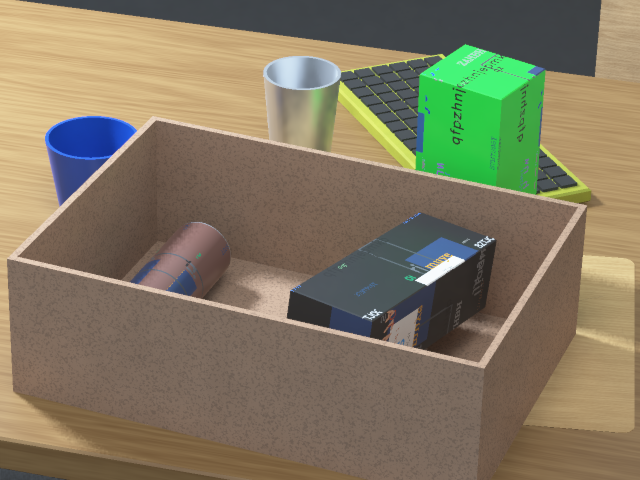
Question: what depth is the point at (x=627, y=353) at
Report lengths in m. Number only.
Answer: 1.98

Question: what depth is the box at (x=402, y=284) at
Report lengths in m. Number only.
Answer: 1.86

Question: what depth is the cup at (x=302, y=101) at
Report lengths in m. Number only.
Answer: 2.14

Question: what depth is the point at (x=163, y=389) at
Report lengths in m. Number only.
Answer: 1.85

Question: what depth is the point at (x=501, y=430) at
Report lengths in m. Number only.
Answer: 1.82

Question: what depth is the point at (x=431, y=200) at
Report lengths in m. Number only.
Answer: 1.99

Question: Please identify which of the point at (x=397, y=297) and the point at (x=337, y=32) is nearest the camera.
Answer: point at (x=397, y=297)

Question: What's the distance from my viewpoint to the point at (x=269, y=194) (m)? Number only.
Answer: 2.05

